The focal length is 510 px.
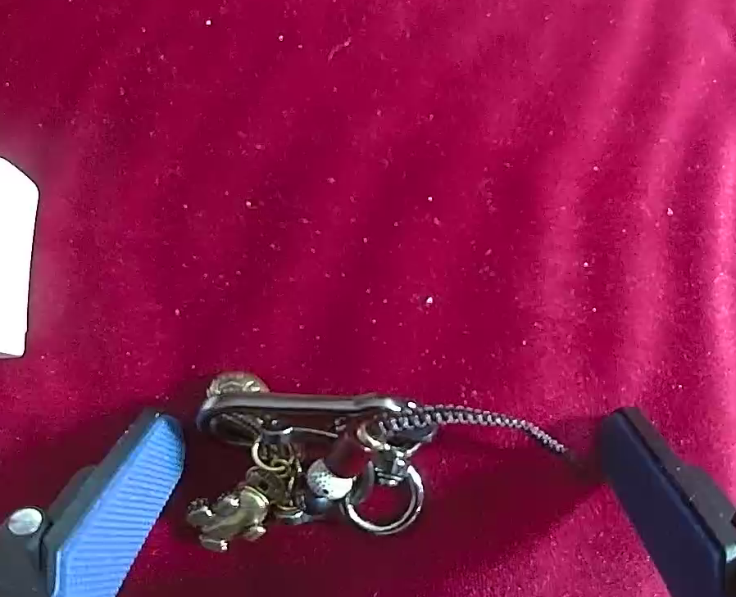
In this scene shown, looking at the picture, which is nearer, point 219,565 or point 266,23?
point 219,565

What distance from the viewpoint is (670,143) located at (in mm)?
125

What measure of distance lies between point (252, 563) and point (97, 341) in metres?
0.066

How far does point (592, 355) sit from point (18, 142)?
0.180 m

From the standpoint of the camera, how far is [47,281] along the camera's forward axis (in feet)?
0.393

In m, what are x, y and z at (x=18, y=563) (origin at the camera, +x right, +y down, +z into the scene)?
(-0.055, 0.042, 0.057)

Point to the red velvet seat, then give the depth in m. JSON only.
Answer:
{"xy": [488, 110], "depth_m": 0.127}

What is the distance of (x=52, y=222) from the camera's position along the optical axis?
124 millimetres

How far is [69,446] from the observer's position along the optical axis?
0.109 m

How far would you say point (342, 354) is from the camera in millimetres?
114

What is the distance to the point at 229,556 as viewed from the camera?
0.339ft

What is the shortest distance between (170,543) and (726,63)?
22.7 cm

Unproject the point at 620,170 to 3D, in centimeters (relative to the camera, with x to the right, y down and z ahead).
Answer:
(6.9, -3.4, 12.3)

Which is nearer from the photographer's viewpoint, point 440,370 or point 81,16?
point 440,370

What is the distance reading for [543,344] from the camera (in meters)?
0.114

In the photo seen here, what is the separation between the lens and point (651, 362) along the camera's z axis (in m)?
0.112

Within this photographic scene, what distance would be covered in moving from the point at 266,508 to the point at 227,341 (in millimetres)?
40

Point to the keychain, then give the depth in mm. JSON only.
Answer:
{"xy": [315, 462], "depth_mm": 99}
